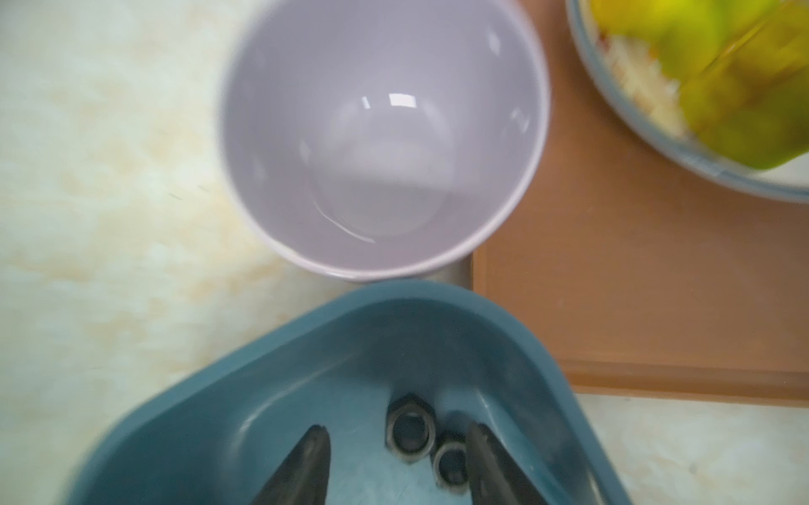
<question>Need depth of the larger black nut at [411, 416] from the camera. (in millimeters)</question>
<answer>About 138 millimeters.</answer>
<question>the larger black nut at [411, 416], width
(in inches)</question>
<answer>About 0.9 inches.</answer>
